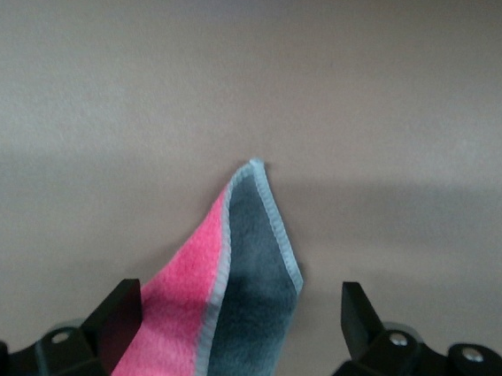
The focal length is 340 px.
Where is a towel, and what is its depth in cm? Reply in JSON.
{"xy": [210, 326], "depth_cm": 13.7}
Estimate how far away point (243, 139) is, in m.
0.175
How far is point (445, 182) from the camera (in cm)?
17.9
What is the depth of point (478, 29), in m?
0.178
